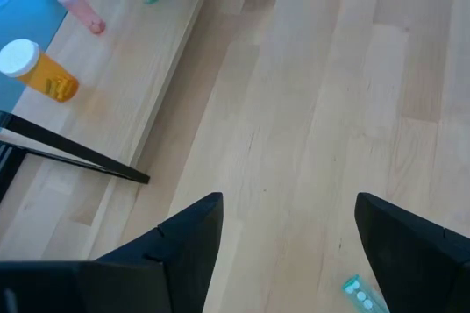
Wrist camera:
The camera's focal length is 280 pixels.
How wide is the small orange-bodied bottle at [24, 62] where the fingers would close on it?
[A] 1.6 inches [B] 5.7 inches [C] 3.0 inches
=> A
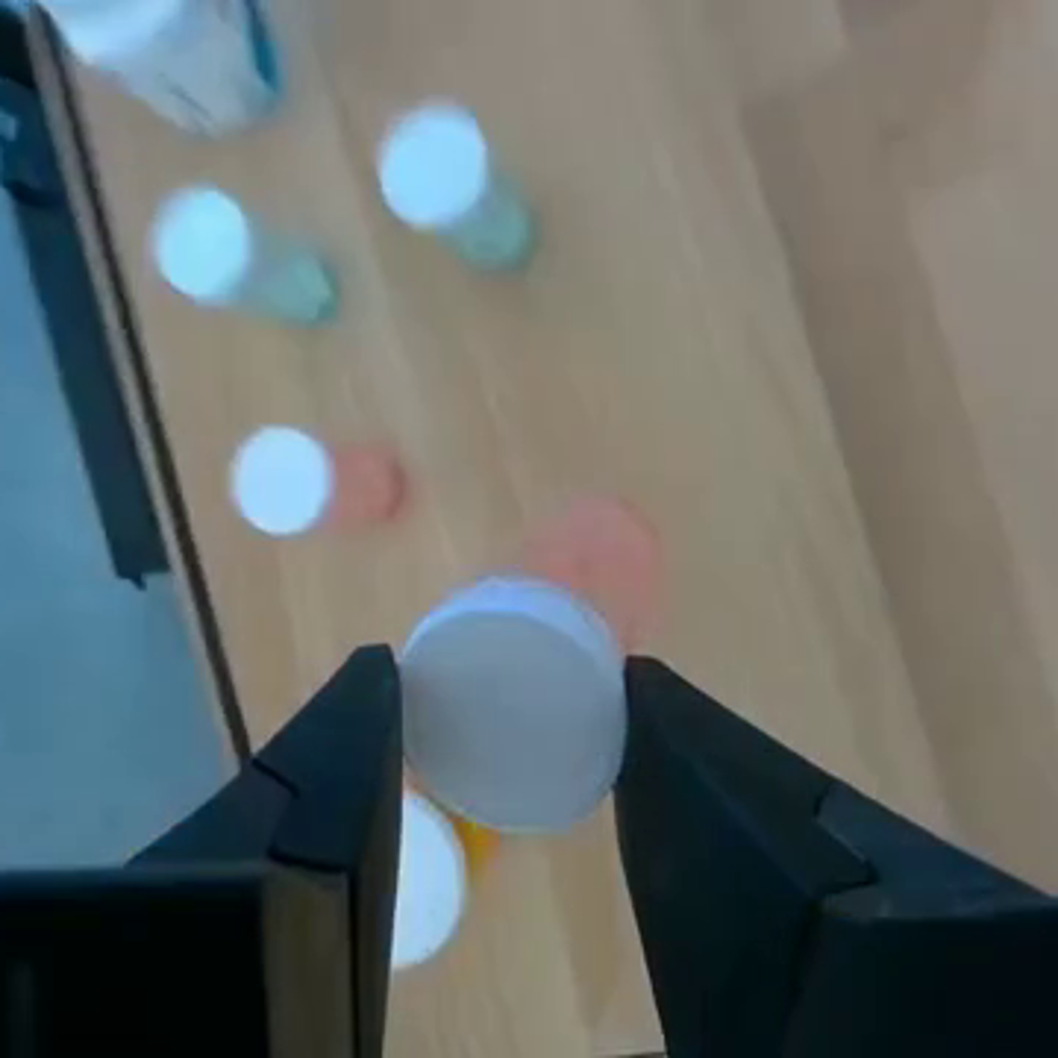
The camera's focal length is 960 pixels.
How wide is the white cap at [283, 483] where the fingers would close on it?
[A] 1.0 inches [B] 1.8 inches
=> A
